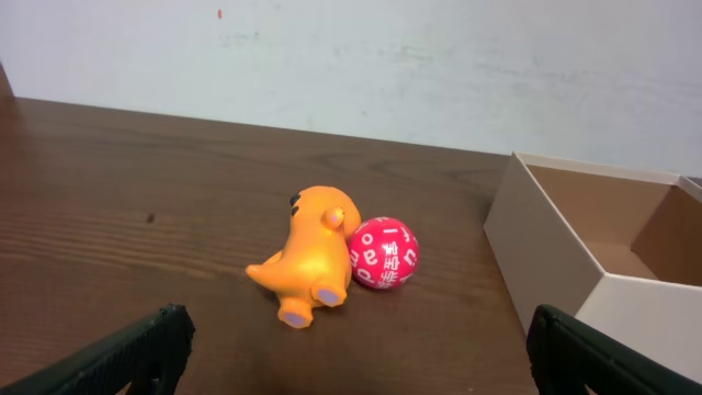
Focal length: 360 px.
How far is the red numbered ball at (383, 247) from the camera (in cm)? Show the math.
True size ≈ 6.0 cm
Opposite edges: (378, 217), (390, 287)
Apparent size = √((390 - 378)² + (287 - 217)²) = 71 px
Depth = focal length × true size / apparent size = 360 × 6.0 / 71 = 30.4 cm
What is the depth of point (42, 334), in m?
0.252
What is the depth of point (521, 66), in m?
0.544
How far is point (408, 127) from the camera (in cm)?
60.4
